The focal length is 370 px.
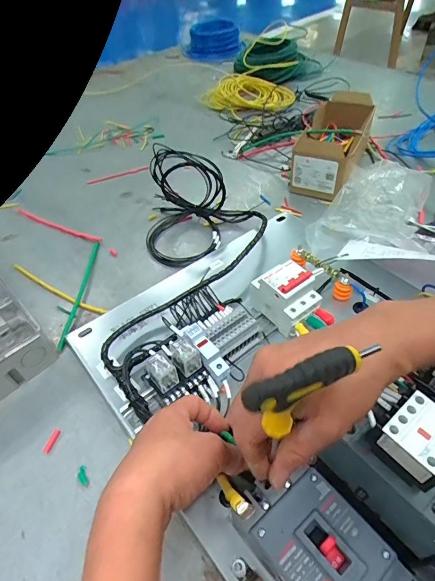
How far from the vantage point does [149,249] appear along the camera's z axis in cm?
62.3

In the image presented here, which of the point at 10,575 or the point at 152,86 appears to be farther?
the point at 152,86

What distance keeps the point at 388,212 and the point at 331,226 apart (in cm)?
8.6

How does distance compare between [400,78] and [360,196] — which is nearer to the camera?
[360,196]

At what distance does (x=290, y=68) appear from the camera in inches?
38.54

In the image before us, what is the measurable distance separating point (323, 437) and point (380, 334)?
8.2cm

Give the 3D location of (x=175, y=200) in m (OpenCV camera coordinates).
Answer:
(-0.075, -0.161, 0.665)

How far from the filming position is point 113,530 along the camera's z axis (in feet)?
0.700

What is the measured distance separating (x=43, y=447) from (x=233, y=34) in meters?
1.239

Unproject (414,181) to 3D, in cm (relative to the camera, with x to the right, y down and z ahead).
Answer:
(34.4, -19.1, 65.1)

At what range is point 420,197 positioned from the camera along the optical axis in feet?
2.135

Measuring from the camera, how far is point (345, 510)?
11.55 inches

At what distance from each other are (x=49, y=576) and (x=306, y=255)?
467 mm

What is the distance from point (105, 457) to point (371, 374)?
30.2cm

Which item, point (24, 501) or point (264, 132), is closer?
point (24, 501)

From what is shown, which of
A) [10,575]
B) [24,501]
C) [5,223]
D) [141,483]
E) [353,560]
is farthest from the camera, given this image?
[5,223]

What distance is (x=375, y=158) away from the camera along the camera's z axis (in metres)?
0.782

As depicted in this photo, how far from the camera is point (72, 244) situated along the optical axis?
662mm

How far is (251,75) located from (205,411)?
100.1cm

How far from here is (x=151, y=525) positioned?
22.1 centimetres

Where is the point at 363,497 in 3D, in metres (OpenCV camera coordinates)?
(0.120, 0.170, 0.307)

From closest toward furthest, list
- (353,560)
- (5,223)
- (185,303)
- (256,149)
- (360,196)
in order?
(353,560)
(185,303)
(360,196)
(5,223)
(256,149)

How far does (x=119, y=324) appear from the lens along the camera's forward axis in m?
0.512
